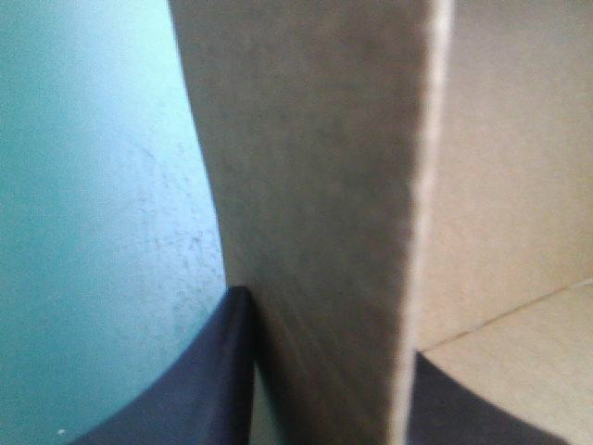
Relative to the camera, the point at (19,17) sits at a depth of 39.6 centimeters.
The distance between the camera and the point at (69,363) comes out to 29.0 centimeters.
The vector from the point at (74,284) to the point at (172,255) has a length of 6.6 centimeters.
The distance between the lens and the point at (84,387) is 28.6 centimeters.
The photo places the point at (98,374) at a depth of 29.1 centimeters.
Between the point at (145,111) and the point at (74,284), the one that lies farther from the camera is the point at (145,111).
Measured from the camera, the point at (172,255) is 33.6 centimeters away.
